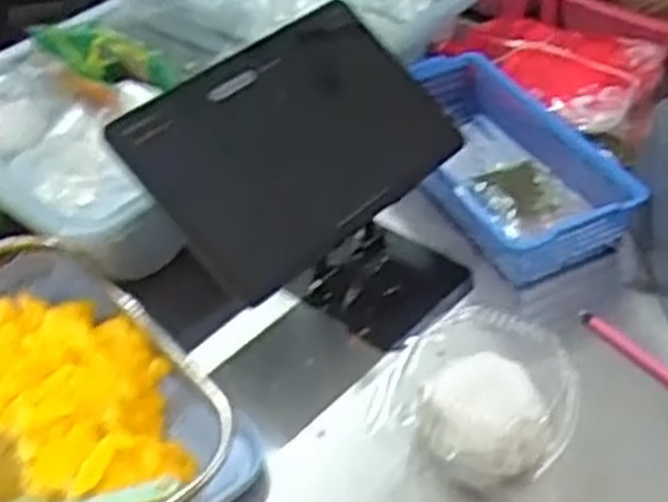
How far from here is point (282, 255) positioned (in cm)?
66.7

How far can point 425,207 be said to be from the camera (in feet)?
2.653

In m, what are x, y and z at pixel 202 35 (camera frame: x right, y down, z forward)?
(-0.117, -0.193, 0.827)

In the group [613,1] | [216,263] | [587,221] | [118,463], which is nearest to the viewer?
[118,463]

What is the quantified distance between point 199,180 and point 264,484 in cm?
21.6

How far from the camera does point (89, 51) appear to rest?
2.681ft

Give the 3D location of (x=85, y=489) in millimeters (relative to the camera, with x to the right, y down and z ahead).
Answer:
(-151, 145, 567)

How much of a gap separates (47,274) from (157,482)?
264mm

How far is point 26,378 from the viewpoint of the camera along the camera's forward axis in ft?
2.029

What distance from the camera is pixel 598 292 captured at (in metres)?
0.721

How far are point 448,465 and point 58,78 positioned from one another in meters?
0.459

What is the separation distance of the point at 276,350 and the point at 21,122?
31.7 cm

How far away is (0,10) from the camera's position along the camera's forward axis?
7.366 feet

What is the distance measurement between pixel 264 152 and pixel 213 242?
0.087 metres

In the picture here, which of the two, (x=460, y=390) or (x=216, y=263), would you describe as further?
(x=216, y=263)

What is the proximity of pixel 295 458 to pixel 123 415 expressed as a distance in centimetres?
11.7

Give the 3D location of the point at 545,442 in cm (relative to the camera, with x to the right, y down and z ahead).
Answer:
(12.9, 11.6, 55.7)

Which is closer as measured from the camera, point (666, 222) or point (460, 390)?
point (460, 390)

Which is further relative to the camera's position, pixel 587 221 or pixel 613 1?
pixel 613 1

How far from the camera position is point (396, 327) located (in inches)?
27.90

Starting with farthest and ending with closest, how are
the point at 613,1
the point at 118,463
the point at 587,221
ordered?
the point at 613,1
the point at 587,221
the point at 118,463

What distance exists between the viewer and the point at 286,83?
710 mm

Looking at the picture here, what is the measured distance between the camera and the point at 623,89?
83.5cm
